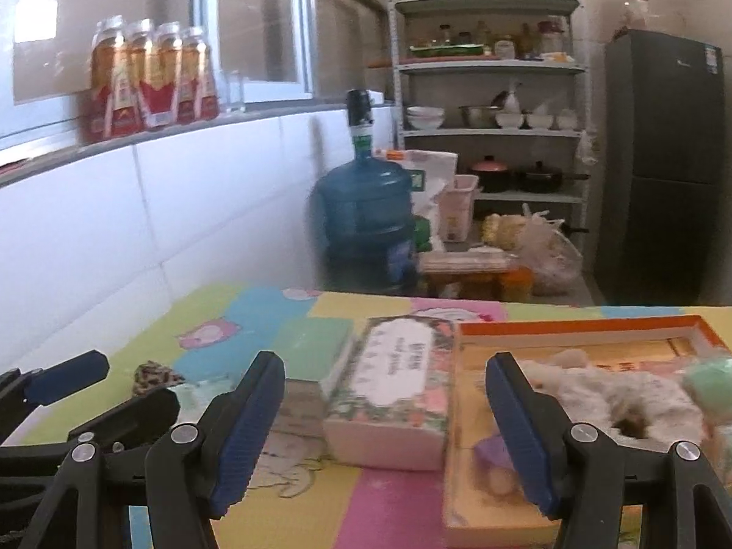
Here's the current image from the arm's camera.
**Question:** To centre the orange-rimmed shallow box at (479, 518) in the photo, should the orange-rimmed shallow box at (479, 518) be slid right or left, as seen from the camera?
**Answer:** Left

**Question:** Going by the picture, should the dark fridge at (665, 82) be shifted right or left to make it more off-centre?
**Answer:** Right

